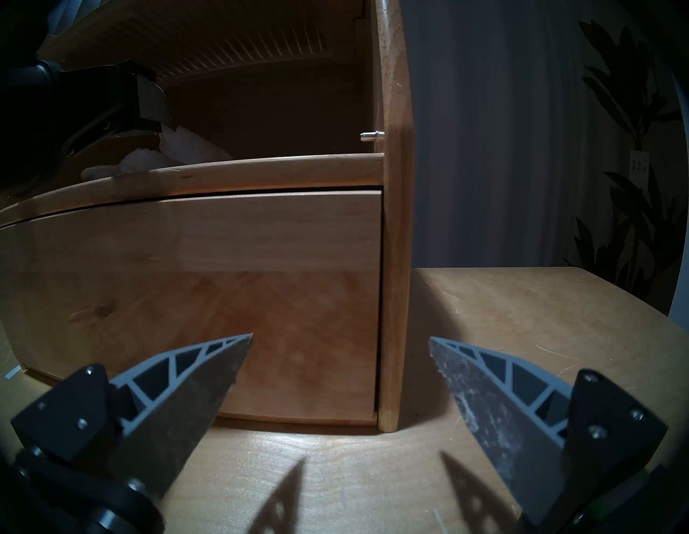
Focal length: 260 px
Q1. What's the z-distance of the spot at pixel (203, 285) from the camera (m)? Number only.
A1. 0.135

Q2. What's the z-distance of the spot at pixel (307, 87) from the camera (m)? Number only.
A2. 0.328

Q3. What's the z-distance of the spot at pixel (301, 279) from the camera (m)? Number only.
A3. 0.131

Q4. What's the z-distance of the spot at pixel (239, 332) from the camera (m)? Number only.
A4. 0.143

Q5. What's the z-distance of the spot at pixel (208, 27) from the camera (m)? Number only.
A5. 0.216

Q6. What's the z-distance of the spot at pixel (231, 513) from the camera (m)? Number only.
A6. 0.110

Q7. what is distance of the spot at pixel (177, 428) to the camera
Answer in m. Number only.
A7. 0.063

